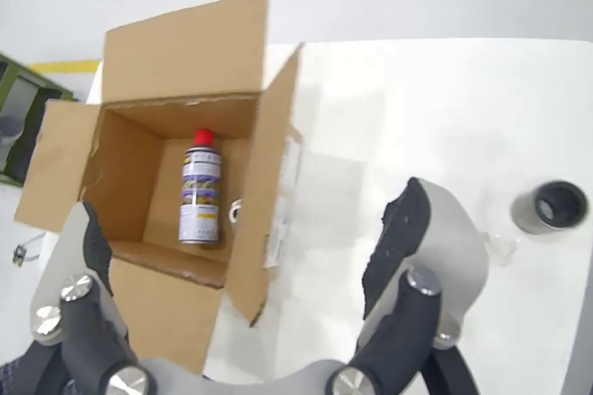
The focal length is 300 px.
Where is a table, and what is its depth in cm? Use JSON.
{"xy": [427, 104], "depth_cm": 42.4}
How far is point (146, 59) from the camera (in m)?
0.443
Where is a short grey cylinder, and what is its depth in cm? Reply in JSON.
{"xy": [556, 207], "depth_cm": 28.9}
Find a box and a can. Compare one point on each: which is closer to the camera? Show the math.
Box: at (188, 48), depth ≈ 40.4 cm
Can: at (200, 192), depth ≈ 48.6 cm
Comparison: 40.4 < 48.6
Closer: box
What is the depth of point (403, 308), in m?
0.072
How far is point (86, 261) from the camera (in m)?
0.092
